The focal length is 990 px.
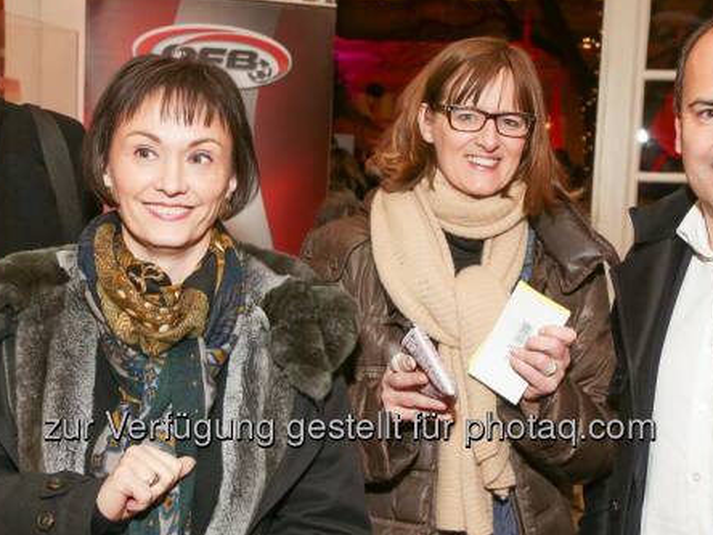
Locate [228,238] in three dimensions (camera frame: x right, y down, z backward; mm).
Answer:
(-192, -43, -1490)

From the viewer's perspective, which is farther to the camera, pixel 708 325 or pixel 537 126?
pixel 537 126

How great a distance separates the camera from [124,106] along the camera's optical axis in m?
1.41

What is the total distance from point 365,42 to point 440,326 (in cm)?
656

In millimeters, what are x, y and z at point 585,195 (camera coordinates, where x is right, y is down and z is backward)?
(1393, -436, -6019)

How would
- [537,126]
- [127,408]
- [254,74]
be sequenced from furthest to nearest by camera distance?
1. [254,74]
2. [537,126]
3. [127,408]

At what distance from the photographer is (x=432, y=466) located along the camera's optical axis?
177 cm

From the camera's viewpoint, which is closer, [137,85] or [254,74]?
[137,85]

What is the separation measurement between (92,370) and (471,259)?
832 millimetres

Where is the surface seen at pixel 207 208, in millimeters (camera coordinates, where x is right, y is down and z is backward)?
(-209, -83, -1400)

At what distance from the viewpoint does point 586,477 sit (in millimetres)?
1724

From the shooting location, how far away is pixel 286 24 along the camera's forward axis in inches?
143

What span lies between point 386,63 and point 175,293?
676 centimetres

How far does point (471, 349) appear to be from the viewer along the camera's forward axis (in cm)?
182

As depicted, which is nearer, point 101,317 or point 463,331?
point 101,317

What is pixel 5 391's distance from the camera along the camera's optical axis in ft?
4.39

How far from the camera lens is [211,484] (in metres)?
1.35

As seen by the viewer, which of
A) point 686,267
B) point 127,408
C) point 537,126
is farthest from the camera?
point 537,126

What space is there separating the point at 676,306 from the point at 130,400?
867 mm

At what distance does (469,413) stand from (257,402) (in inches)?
21.6

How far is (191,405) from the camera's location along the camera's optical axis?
1.35 metres

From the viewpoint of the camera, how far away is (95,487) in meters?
1.22

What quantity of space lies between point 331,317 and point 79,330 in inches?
13.8
